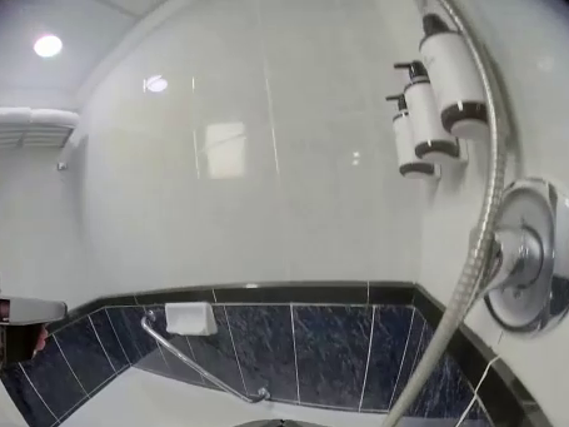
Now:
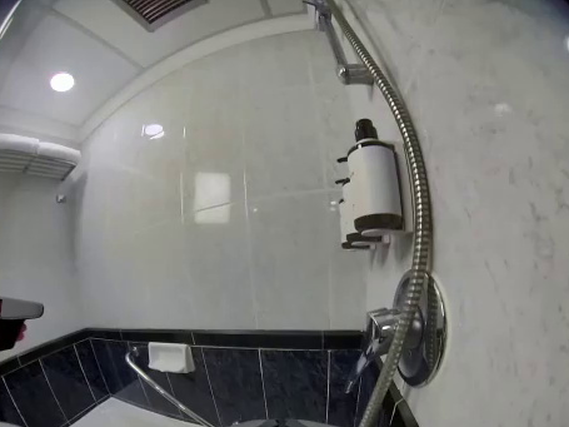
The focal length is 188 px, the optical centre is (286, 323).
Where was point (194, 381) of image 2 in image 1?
[217, 344]
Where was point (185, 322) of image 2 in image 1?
[206, 278]
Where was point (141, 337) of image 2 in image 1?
[158, 299]
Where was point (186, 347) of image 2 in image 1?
[207, 306]
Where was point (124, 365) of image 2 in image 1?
[142, 332]
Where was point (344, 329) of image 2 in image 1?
[393, 280]
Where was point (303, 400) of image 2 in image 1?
[339, 364]
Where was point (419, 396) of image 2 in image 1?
[531, 349]
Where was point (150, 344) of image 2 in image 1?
[167, 306]
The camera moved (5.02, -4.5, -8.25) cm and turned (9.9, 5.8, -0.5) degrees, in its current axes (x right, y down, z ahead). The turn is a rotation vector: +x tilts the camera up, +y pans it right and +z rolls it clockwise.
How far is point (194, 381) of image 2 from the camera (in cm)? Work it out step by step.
In image 1: (217, 344)
Lens distortion: too large to triangulate
Depth by eye ≈ 73.1 cm
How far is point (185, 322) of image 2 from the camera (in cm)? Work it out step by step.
In image 1: (206, 278)
Lens distortion: too large to triangulate
Depth by eye ≈ 65.5 cm
